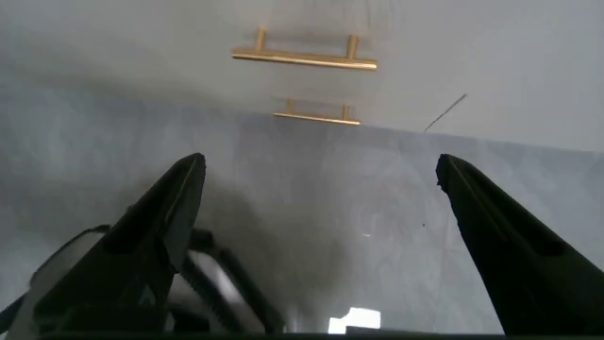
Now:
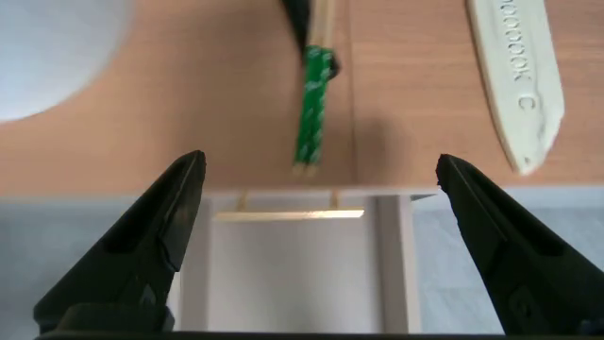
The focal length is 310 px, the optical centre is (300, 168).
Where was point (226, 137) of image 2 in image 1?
out of view
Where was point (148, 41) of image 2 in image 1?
out of view
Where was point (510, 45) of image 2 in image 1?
out of view
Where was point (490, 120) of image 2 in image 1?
out of view
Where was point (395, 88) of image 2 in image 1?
out of view
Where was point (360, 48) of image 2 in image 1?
out of view
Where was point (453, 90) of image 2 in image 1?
out of view
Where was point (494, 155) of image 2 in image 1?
out of view
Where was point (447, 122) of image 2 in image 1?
out of view
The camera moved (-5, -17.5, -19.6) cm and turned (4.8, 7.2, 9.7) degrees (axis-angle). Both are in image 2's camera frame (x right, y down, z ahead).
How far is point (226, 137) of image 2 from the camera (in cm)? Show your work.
In image 1: out of view, so can't triangulate
Depth by eye ≈ 19.0 cm
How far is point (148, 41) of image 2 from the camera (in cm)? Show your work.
In image 1: out of view, so can't triangulate
Depth by eye ≈ 20.4 cm
